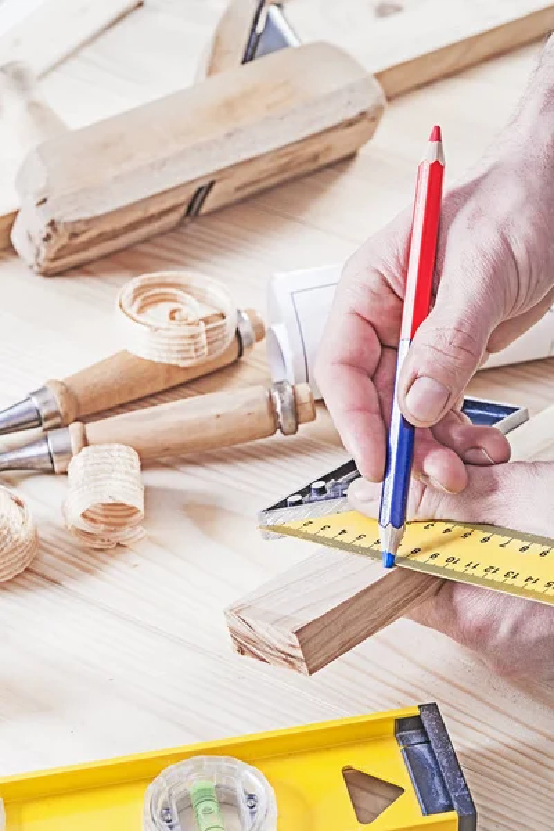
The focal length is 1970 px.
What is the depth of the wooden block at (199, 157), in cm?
100.5
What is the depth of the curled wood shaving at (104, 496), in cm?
84.4
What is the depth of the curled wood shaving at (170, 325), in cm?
93.2
